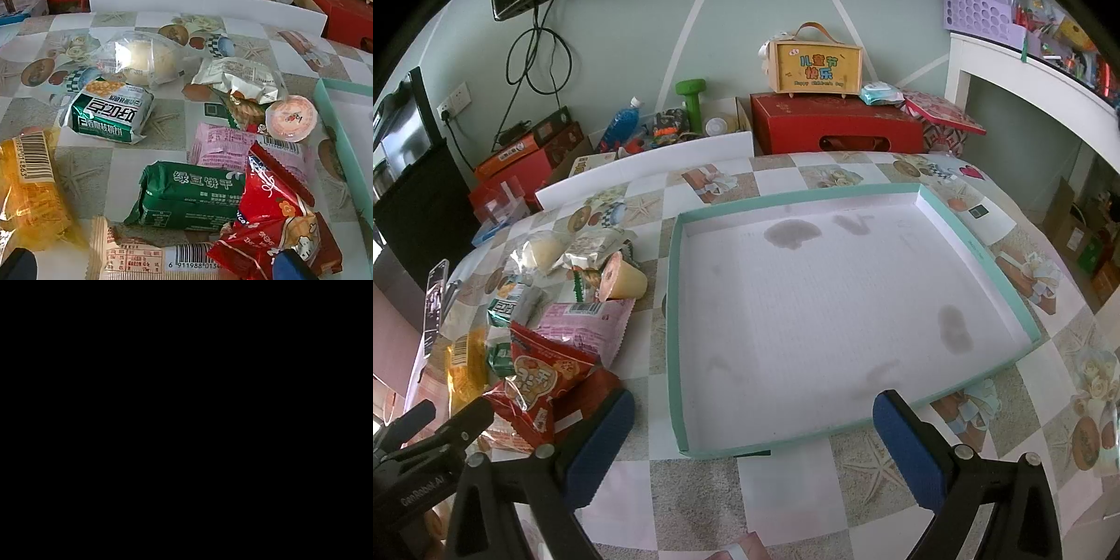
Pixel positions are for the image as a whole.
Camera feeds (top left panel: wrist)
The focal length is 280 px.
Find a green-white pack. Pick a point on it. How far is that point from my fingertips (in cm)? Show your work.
Where the fingertips would meet: pixel (152, 244), depth ≈ 13.1 cm
Green-white pack: pixel (109, 113), depth ≈ 22.3 cm
Ahead = object depth − fingertip depth = 22.3 − 13.1 = 9.2 cm
Right of the fingertips ≈ -3.5 cm
Down from the fingertips ≈ -8.2 cm
Distance = √(ahead² + right² + down²) = √(9.2² + (-3.5)² + (-8.2)²) = 12.8 cm
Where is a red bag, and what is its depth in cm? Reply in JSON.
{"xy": [273, 227], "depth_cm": 12.4}
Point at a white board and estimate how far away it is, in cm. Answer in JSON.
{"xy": [200, 4], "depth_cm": 37.9}
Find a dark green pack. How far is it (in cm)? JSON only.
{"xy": [191, 195], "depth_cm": 16.4}
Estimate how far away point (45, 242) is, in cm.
17.0
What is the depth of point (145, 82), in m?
0.26
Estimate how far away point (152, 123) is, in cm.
25.4
